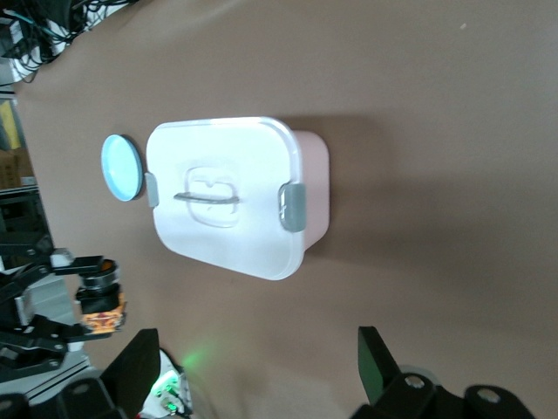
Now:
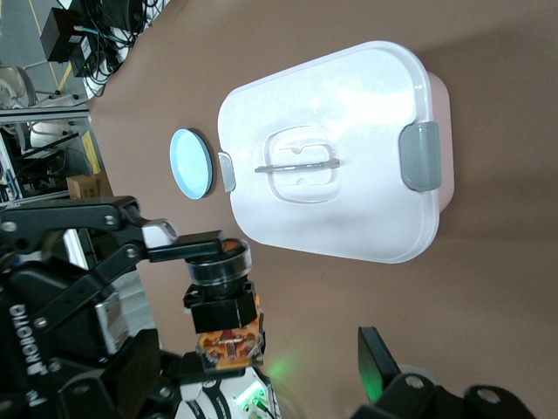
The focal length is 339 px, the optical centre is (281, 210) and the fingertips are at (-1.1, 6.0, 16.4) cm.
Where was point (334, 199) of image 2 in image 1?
[234, 227]
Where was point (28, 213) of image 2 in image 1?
out of view
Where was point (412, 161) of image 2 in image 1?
[286, 210]
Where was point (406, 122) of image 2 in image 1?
[284, 181]
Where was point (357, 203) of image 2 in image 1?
[250, 233]
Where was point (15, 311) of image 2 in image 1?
out of view
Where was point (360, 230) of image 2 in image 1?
[250, 253]
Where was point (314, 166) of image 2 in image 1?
[219, 202]
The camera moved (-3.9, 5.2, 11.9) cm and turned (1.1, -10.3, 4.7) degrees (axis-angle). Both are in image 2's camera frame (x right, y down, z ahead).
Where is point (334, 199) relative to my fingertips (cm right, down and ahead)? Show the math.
In image 1: (234, 227)
Lens distortion: small
Without the rotation = (234, 227) rotated by (-1.1, 10.3, -4.7) degrees = (297, 235)
Disparity in x = 297 - 334 = -37 px
Pixels from centre = 297 - 281 = 16 px
Depth = (focal length * move right - pixels from centre * move ahead) / disparity = (339 * (-3.9) - 16 * 11.9) / (-37) = (-1322.1 - 190.4) / (-37) = -1512.5 / (-37) = 40.9 cm
Right of the camera = (x - centre x) * depth / focal length = (334 - 281) * 40.9 / 339 = 6.4 cm
Down from the camera = (y - centre y) * depth / focal length = (199 - 210) * 40.9 / 339 = -1.3 cm
Offset = (right, down, depth) - fingertips = (6.4, -1.3, 40.9) - (-1.1, 6.0, 16.4) = (7.5, -7.3, 24.5) cm
Is that point where the fingertips would close? no
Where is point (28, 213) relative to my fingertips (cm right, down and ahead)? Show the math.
In image 1: out of view, so can't triangulate
Estimated depth: about 19.7 cm
Right of the camera: about -14.9 cm
Down from the camera: about 0.2 cm
Offset = (right, down, depth) - fingertips = (-14.9, 0.2, 19.7) - (-1.1, 6.0, 16.4) = (-13.8, -5.8, 3.3) cm
Is that point where the fingertips would close? no
